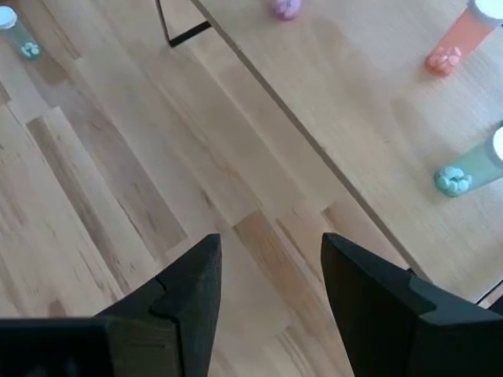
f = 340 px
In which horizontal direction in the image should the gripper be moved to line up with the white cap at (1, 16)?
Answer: Left.
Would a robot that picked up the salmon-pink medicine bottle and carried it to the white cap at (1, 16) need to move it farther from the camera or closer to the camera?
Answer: Farther.
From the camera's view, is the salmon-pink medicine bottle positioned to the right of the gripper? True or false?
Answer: True.
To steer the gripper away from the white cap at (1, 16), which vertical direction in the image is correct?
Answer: Down.
